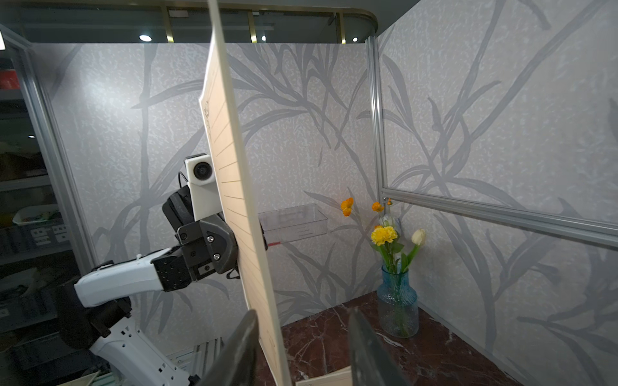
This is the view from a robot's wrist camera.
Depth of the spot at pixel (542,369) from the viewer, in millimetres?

509

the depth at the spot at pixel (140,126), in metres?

0.646

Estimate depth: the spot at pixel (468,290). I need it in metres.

0.647

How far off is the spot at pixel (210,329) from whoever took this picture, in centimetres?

78.0

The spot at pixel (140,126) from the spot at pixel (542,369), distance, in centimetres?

119.8

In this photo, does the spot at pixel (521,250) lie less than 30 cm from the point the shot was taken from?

nope

